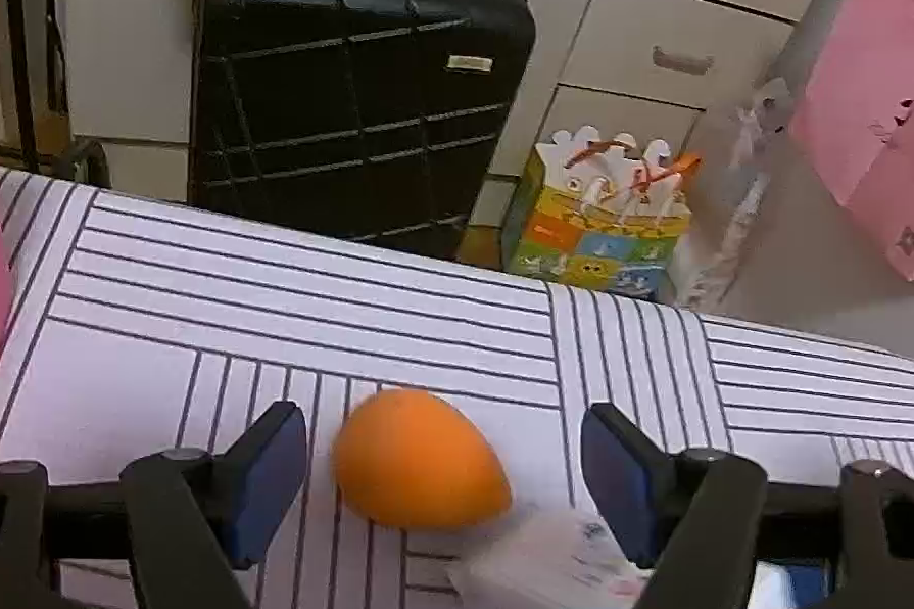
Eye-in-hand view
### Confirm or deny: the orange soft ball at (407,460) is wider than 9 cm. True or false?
false

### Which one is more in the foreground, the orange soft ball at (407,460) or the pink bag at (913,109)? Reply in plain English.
Between the pink bag at (913,109) and the orange soft ball at (407,460), the nearer to the camera turns out to be the orange soft ball.

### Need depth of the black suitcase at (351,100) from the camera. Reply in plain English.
The estimated depth of the black suitcase at (351,100) from the camera is 76 cm.

